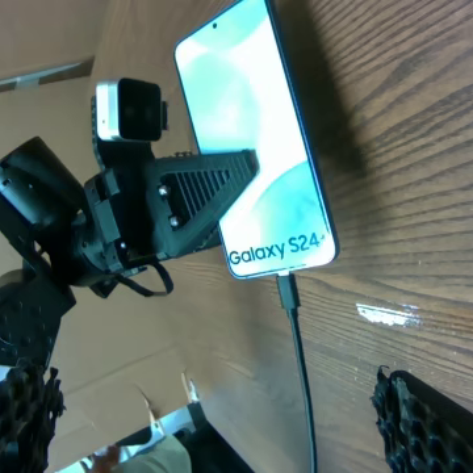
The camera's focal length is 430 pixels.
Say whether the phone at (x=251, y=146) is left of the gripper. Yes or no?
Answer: no
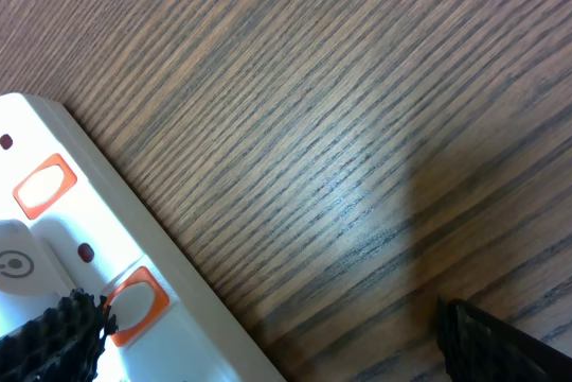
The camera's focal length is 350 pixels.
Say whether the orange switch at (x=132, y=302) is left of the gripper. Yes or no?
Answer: yes
